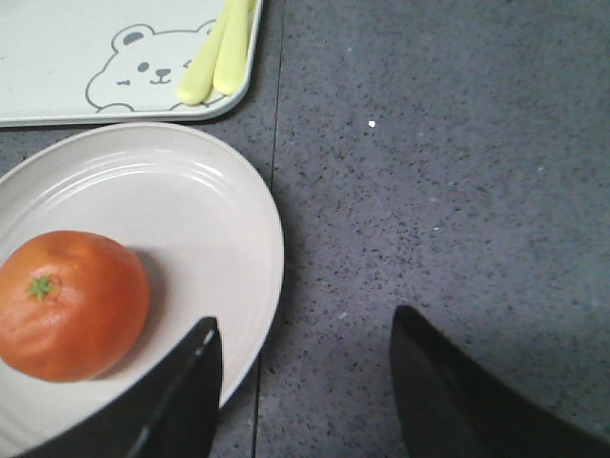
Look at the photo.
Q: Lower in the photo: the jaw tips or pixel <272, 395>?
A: In the photo, pixel <272, 395> appears lower than the jaw tips.
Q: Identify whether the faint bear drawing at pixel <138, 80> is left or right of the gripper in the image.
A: Should be left.
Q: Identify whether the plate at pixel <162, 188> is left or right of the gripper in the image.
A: Should be left.
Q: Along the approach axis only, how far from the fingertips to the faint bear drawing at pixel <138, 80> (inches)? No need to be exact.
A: About 10 inches, forward only.
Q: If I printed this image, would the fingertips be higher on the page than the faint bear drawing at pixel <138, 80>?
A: No.
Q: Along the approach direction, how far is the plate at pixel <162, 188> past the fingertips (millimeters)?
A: About 179 millimeters.
